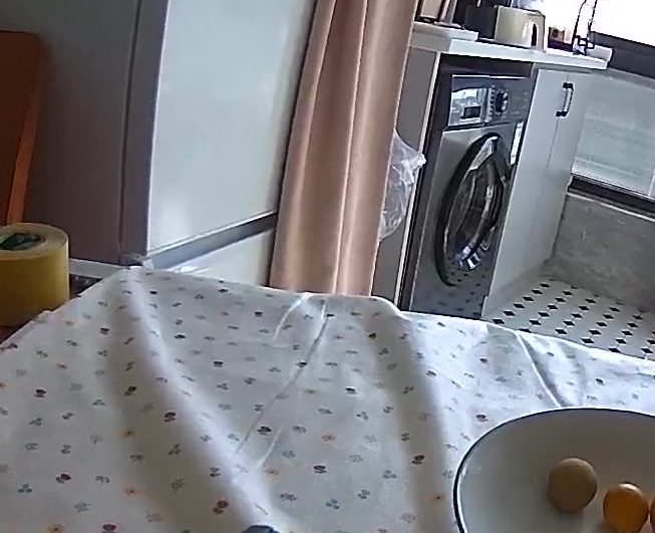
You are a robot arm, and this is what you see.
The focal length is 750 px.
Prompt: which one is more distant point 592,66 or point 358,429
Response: point 592,66

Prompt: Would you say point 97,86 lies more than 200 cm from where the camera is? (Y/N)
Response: N

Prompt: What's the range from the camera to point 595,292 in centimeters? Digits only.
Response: 283.7

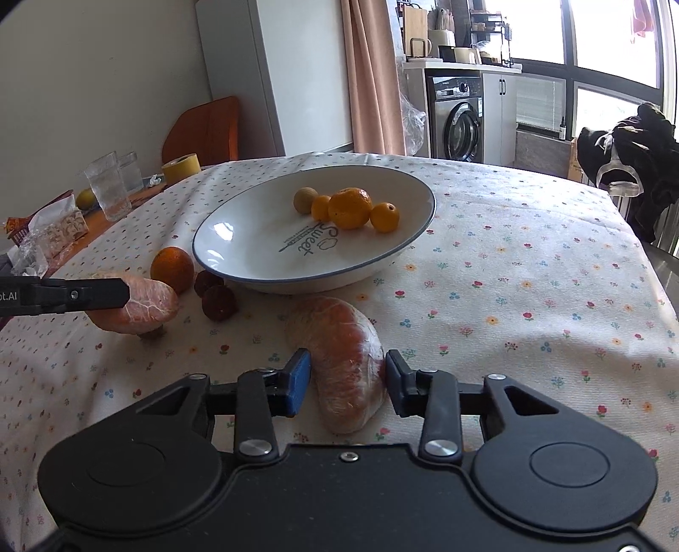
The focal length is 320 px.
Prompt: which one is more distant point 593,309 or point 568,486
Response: point 593,309

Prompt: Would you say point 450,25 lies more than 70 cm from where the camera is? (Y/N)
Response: Y

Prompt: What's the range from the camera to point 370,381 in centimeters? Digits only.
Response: 12.4

